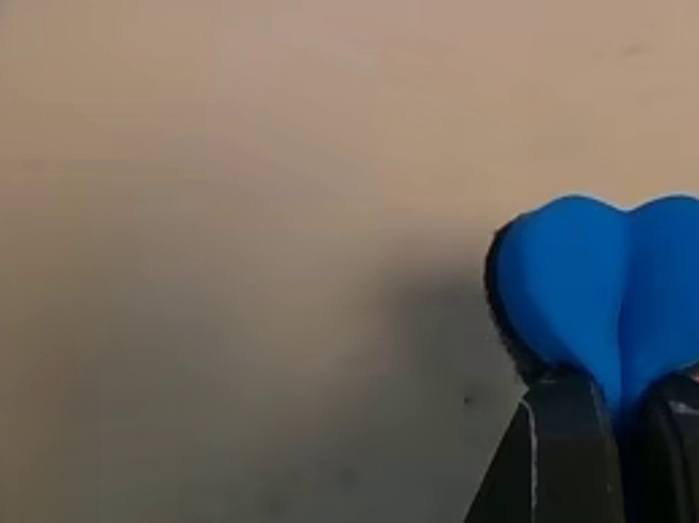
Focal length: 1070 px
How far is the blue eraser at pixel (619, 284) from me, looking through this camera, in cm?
11.9 cm or so.
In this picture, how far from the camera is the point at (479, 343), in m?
That's 0.171 m.
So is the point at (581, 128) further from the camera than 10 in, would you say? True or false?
false
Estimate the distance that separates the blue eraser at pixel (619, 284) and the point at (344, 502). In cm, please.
It comes to 7.1 cm.
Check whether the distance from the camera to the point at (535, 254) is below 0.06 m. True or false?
false
